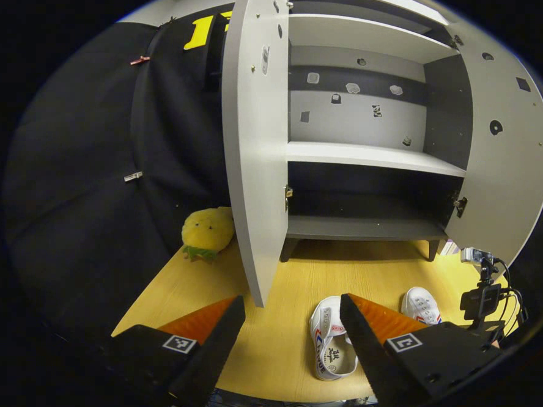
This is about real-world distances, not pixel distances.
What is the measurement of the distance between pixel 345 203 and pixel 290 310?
39.0cm

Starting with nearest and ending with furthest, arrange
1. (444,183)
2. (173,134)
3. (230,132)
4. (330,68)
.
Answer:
1. (230,132)
2. (444,183)
3. (330,68)
4. (173,134)

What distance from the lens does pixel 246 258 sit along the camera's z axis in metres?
0.22

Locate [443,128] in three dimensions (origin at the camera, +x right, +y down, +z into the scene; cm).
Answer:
(52.3, -27.4, 38.3)

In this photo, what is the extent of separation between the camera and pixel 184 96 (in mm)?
682

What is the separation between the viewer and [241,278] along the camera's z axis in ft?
1.54

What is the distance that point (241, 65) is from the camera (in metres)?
0.12

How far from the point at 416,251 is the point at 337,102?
24.58 inches

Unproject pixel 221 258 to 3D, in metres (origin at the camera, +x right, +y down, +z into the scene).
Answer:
(-0.152, 0.184, 0.544)

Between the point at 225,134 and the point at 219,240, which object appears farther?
the point at 219,240

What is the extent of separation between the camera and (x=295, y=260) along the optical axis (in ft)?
1.72

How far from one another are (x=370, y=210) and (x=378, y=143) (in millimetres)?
278

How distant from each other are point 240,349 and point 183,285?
0.823 feet

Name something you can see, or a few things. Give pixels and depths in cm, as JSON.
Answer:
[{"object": "yellow plush toy", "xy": [206, 231], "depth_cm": 54.1}, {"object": "pale wooden tabletop", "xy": [290, 290], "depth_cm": 42.5}]

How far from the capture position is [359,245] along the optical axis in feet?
1.83

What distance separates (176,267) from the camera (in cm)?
50.8

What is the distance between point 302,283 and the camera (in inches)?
17.39

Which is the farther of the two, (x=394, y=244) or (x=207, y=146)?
(x=207, y=146)
